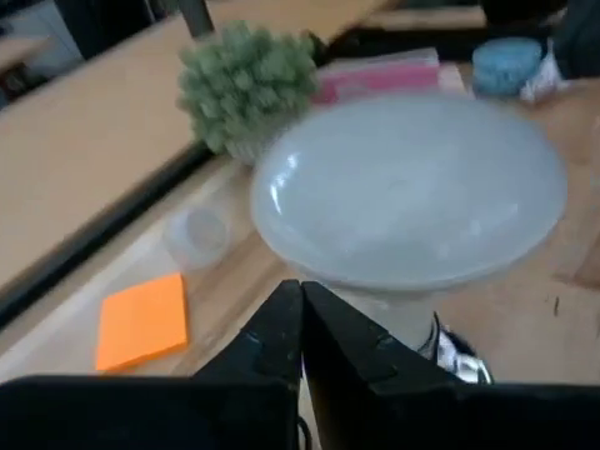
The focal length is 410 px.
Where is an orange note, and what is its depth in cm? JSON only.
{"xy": [143, 314], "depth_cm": 33.4}
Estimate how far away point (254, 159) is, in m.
0.439
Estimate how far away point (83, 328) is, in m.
0.353
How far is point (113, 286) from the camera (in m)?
0.383
